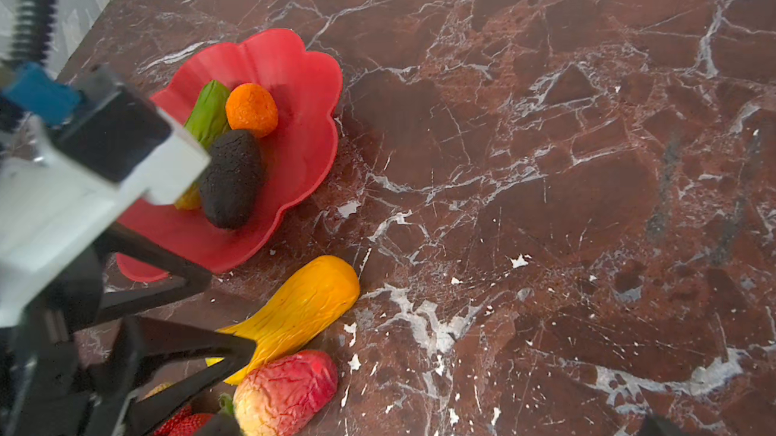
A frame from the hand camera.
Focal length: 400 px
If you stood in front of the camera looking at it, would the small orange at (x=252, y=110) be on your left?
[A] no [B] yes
A
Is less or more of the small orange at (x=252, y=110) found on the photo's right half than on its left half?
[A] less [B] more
A
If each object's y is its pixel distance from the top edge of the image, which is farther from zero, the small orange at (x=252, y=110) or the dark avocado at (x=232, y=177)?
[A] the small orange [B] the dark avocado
B
